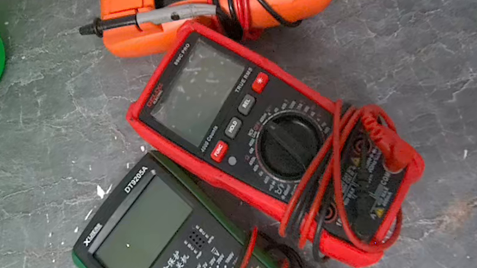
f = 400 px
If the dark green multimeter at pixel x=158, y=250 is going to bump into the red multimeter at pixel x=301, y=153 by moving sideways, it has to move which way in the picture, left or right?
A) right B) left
A)
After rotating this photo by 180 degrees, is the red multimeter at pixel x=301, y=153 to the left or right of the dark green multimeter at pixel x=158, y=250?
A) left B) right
A)
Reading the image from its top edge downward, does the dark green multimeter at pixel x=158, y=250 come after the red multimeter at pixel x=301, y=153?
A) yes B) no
A)
